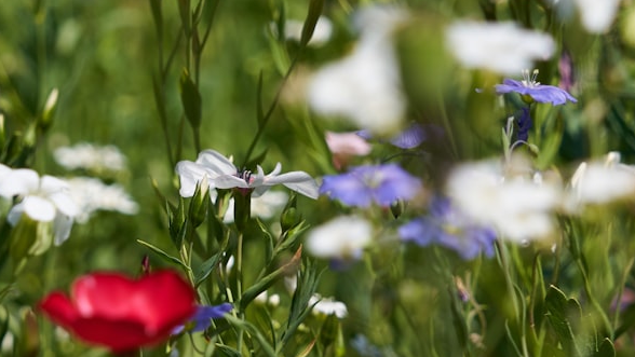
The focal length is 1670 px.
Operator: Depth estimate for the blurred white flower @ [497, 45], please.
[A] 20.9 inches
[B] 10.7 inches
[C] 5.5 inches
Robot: B
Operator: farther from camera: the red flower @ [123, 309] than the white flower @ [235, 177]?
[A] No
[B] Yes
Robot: A
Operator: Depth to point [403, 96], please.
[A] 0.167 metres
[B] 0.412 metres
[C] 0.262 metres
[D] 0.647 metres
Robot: C
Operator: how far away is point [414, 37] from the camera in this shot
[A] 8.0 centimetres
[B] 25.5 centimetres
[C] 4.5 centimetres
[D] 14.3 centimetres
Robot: B
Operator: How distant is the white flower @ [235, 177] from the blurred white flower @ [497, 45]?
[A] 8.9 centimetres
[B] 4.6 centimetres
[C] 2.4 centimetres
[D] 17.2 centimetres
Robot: A
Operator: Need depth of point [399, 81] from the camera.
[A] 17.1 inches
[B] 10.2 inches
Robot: B
